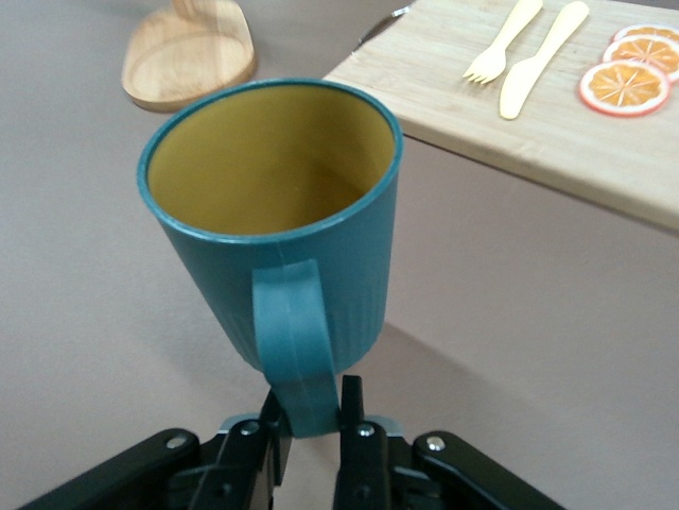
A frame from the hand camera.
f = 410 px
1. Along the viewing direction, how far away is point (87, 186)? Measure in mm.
The camera is 340mm from point (87, 186).
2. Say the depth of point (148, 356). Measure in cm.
About 24.3cm.
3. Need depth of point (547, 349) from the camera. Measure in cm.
It's 21.8cm away.
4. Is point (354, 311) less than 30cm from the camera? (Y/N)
Y
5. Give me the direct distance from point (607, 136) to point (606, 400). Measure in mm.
Estimated: 181mm.
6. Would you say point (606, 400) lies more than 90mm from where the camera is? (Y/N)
Y
